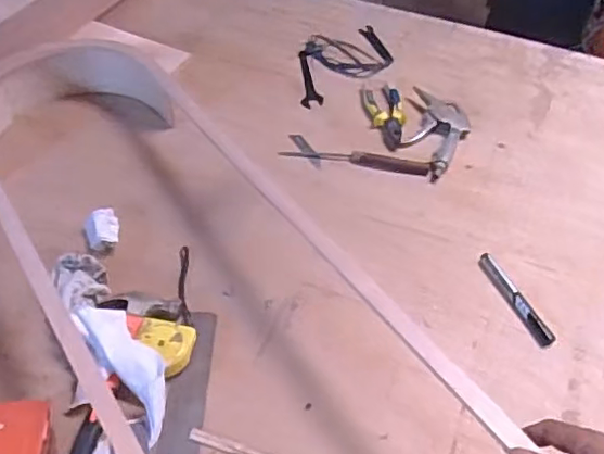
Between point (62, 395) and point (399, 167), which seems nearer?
point (62, 395)

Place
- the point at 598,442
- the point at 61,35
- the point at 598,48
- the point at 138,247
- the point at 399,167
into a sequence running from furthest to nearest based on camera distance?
the point at 598,48
the point at 61,35
the point at 399,167
the point at 138,247
the point at 598,442

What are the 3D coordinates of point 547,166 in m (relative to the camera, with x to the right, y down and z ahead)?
(0.365, -0.090, 0.960)

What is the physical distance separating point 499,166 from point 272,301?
407 millimetres

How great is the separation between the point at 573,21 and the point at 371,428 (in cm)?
172.2

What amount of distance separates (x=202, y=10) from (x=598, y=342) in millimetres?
900

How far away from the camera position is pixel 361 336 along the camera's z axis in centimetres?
78.0

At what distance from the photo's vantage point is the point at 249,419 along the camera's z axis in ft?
2.362

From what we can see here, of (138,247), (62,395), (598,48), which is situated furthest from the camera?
(598,48)

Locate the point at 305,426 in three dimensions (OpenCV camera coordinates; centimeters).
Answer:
(0.4, 22.3, 71.8)

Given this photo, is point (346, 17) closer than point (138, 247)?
No

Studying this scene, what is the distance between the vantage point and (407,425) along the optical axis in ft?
2.344

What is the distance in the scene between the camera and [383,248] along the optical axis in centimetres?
86.0

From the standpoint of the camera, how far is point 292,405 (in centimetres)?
73.2

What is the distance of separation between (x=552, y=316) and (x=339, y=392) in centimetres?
28.9

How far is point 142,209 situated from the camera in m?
0.919

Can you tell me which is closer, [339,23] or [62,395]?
[62,395]

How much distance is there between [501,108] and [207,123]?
466 millimetres

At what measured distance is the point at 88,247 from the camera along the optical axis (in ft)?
2.804

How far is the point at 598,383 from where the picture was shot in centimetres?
75.0

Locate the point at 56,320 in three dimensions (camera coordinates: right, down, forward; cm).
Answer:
(-25.3, 9.7, 66.0)

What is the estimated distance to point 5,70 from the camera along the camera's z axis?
978mm

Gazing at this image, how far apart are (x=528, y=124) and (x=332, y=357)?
19.90 inches
